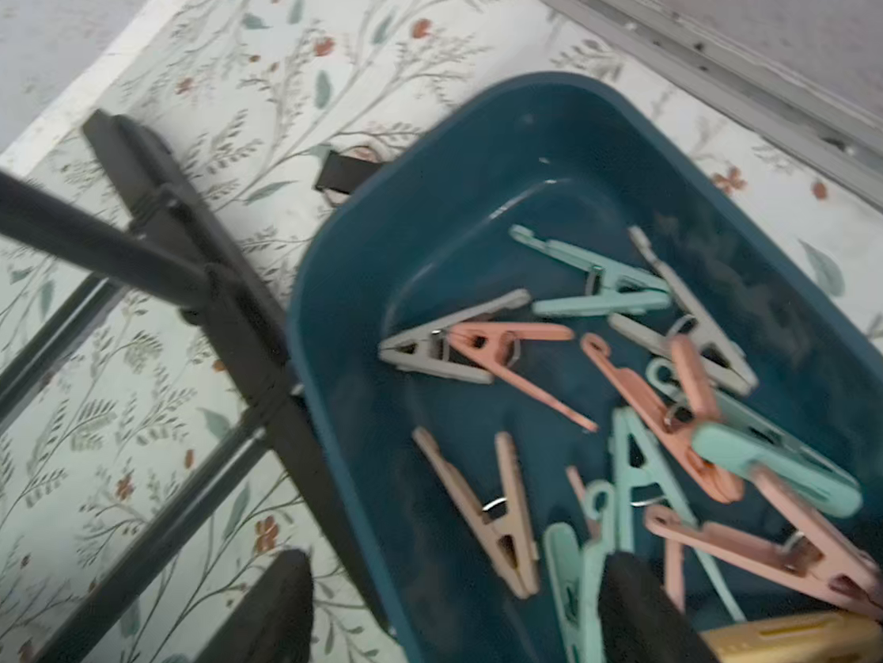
> The gripper must shift which way to line up with the blue bin seen at x=524, y=145, left or right?
right
> fingertips to the blue bin seen at x=524, y=145, forward component along the tool axis only? (in cm)
18.8 centimetres
